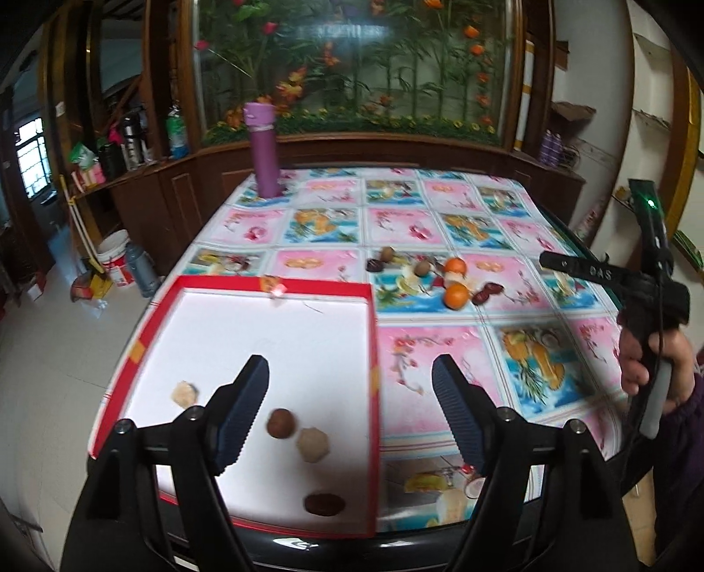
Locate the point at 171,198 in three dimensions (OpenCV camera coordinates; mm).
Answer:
(-980, -509, 1201)

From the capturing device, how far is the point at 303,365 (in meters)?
0.258

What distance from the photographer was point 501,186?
2.021 feet

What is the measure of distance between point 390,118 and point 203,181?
107.9cm

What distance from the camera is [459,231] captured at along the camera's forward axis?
464mm

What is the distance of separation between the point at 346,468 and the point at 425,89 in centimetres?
157.5

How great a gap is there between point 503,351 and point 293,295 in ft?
0.853

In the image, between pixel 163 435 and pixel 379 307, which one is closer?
pixel 163 435

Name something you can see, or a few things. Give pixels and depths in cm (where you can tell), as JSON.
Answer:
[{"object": "purple flask", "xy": [263, 150], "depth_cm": 49.5}, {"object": "red-rimmed white tray", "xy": [370, 352]}, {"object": "fruit-print tablecloth", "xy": [440, 220], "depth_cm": 49.0}]

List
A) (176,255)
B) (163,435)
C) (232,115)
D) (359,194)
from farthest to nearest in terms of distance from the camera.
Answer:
(176,255)
(232,115)
(359,194)
(163,435)

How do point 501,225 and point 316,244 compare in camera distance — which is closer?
point 316,244

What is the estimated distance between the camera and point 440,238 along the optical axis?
1.444 feet

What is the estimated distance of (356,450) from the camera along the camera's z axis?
0.195 metres

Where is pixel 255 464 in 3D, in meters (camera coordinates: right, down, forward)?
(-0.077, 0.143, 0.179)

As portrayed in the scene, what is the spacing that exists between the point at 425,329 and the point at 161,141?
5.330ft

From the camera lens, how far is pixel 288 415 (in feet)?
0.651

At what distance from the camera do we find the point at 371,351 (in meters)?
0.269

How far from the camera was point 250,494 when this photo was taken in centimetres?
15.8
